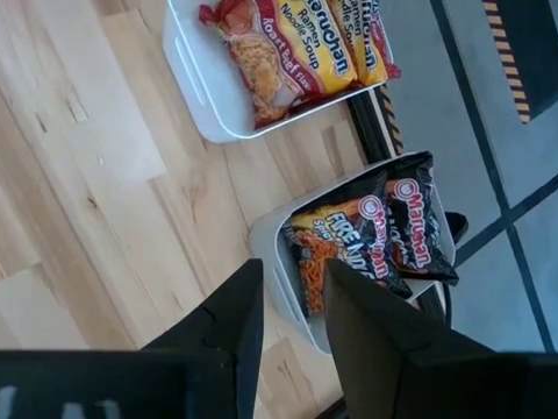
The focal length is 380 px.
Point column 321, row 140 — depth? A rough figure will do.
44 cm

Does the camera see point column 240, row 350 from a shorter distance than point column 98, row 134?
Yes

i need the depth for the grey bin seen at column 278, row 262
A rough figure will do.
33 cm

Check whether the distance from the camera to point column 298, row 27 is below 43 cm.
Yes

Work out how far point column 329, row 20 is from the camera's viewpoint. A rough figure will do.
34 cm

